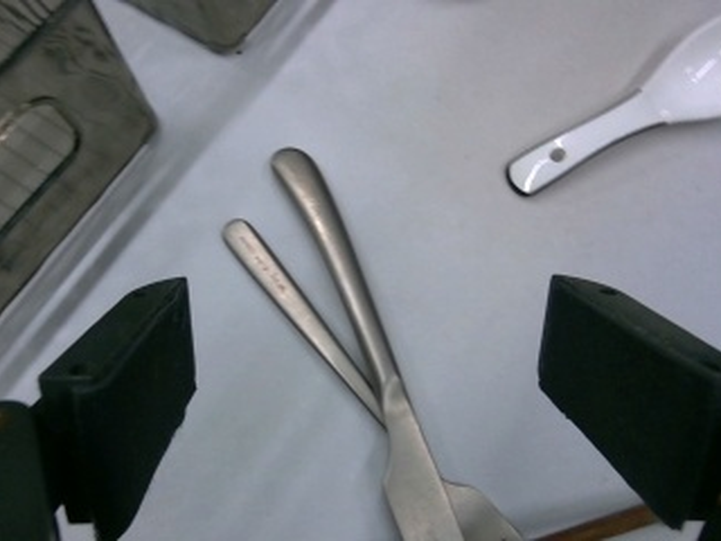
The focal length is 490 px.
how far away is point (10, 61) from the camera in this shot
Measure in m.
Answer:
around 0.134 m
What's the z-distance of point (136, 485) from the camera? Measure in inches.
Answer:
around 2.9 in
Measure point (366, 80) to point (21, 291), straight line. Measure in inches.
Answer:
around 6.9 in
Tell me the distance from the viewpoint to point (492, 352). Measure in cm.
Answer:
around 19.6 cm
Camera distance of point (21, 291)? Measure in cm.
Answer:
around 19.0 cm
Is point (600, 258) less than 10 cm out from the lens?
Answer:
no
